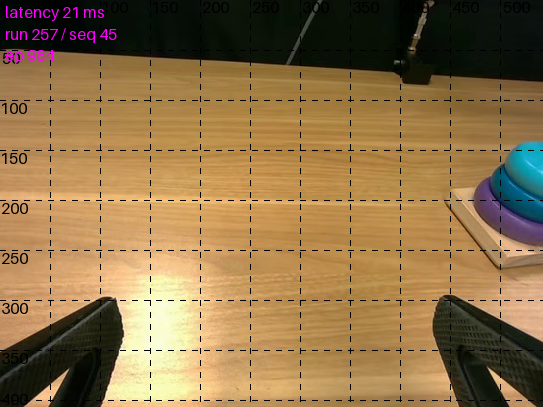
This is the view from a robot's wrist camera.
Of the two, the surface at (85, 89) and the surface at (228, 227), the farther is the surface at (85, 89).
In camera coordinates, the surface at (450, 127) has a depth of 45.4 cm.
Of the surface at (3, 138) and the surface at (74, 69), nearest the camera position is the surface at (3, 138).
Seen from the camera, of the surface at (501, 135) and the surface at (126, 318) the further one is the surface at (501, 135).
